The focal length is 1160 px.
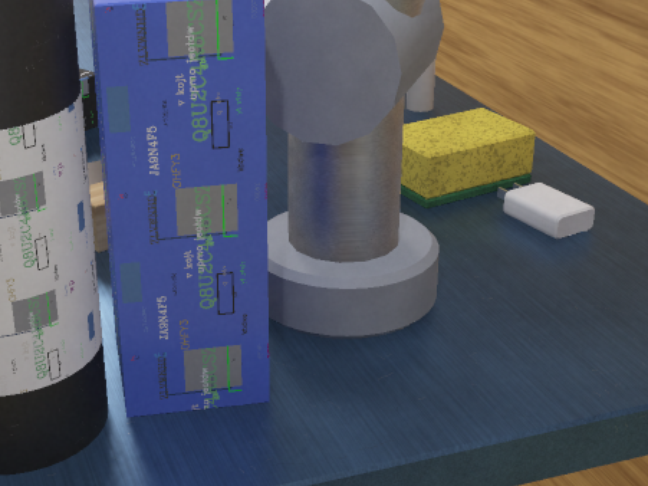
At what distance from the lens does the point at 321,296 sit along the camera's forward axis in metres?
0.580

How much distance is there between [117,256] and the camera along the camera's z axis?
0.490 m

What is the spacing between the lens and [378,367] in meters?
0.570

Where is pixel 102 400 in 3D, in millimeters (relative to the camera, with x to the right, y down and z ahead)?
(-100, 71, 515)

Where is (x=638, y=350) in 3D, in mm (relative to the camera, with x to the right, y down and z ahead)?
(155, 53, 588)

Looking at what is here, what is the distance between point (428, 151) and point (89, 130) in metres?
0.282

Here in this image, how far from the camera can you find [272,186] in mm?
773

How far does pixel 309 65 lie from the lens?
1.771 feet

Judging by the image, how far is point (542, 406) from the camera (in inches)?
21.33

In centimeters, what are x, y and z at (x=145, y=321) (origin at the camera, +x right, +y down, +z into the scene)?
(-7.9, 3.5, 50.6)

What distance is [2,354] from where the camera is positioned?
1.510 feet

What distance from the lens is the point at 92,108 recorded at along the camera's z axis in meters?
0.867

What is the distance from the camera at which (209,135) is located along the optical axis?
47.6 cm
